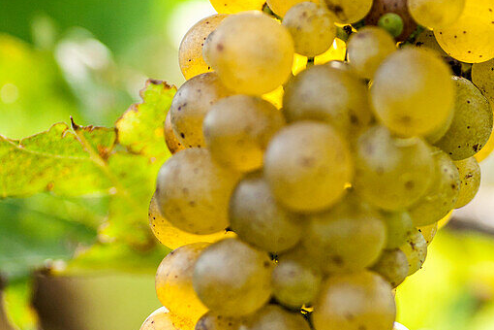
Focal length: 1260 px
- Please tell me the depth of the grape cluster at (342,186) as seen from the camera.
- 19.8 cm
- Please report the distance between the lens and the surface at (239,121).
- 20.0 cm
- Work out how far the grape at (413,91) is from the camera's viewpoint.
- 19.1 cm
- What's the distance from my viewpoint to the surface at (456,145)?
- 22.0 cm
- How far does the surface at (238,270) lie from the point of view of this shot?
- 19.9 cm
